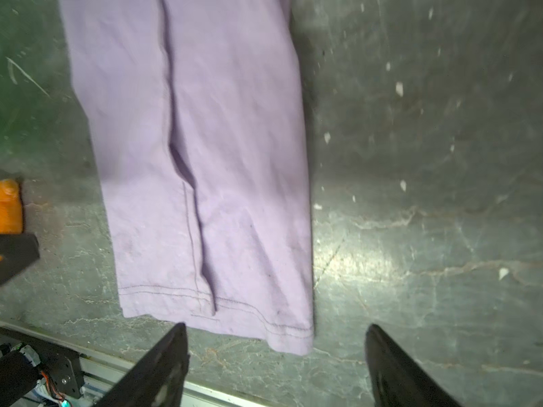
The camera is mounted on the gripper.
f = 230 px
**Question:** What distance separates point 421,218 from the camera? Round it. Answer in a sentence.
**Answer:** From the viewpoint of this photo, point 421,218 is 15 cm away.

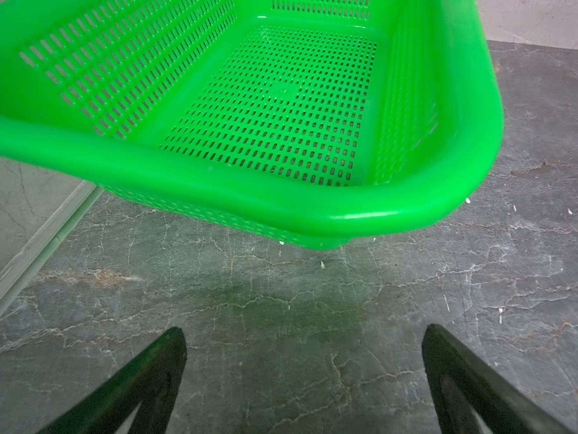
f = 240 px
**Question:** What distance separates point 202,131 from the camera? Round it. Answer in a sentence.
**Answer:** From the viewpoint of this photo, point 202,131 is 22 cm away.

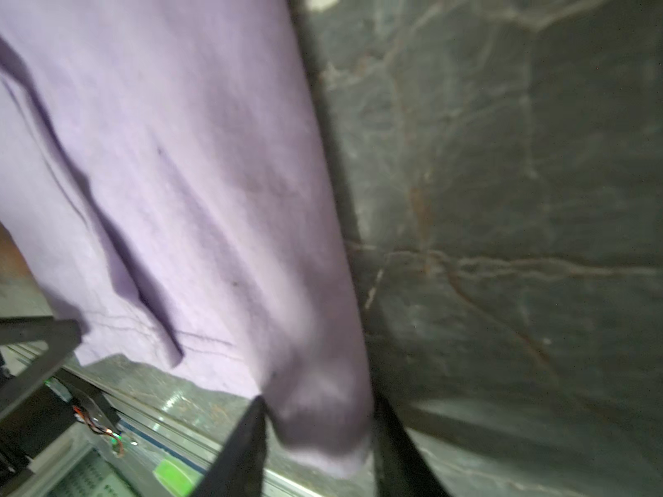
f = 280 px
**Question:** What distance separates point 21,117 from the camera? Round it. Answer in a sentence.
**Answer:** From the viewpoint of this photo, point 21,117 is 8 cm away.

